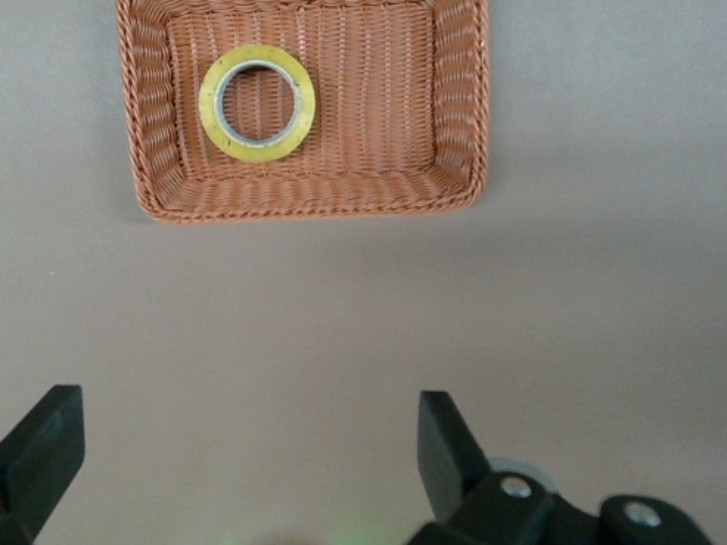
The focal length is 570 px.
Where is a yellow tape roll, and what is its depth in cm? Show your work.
Position in the image: (242, 59)
Opposite edges: (257, 44), (257, 162)
Size in pixels = 162 - 44 = 118 px
Actual size ~ 11.2 cm
Depth = focal length * actual size / size in pixels = 570 * 11.2 / 118 = 54.1 cm
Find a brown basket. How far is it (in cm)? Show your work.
Position in the image: (387, 27)
Opposite edges: (124, 94), (486, 79)
Size in pixels = sqrt((486 - 124)**2 + (94 - 79)**2) = 362 px
Actual size ~ 34.4 cm
Depth = focal length * actual size / size in pixels = 570 * 34.4 / 362 = 54.2 cm
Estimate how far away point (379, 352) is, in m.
0.655
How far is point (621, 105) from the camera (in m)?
0.609
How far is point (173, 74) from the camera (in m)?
0.594
